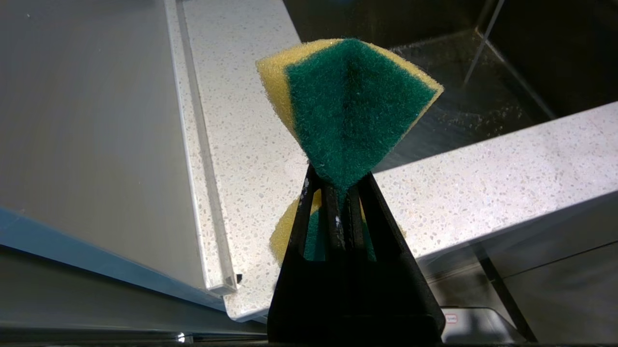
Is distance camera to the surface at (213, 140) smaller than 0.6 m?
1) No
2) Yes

2) Yes

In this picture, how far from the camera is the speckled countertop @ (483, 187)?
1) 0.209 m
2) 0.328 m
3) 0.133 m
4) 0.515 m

2) 0.328 m

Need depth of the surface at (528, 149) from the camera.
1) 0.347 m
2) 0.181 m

1) 0.347 m

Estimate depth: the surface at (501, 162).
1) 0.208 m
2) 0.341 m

2) 0.341 m

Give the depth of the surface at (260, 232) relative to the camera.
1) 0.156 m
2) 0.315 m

2) 0.315 m

